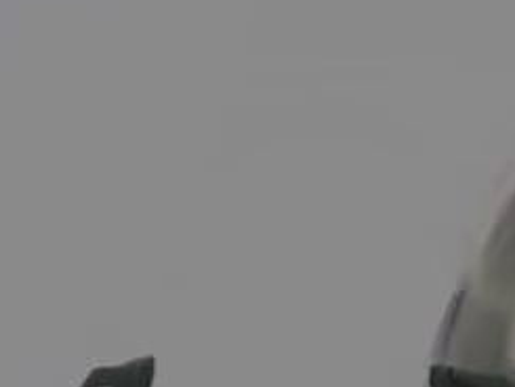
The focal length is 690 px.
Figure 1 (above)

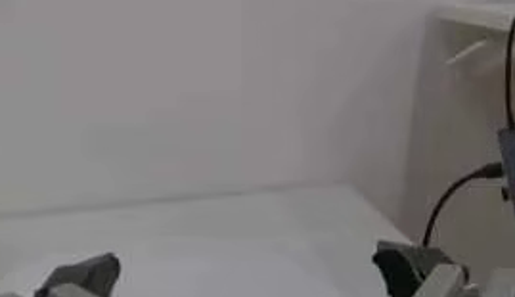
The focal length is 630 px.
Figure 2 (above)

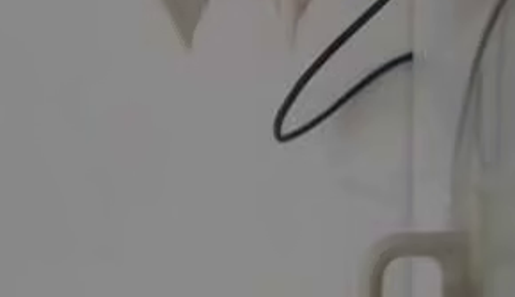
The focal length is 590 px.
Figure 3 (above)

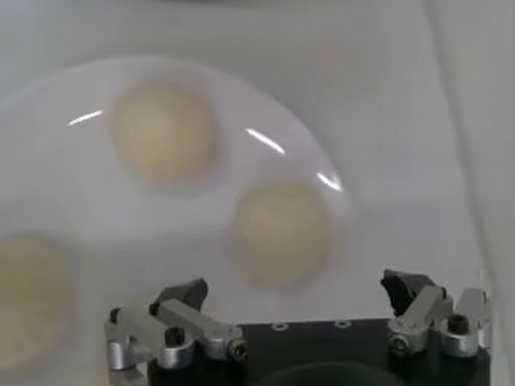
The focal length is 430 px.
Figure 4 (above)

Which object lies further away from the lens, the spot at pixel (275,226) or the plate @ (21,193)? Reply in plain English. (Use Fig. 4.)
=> Farther: the spot at pixel (275,226)
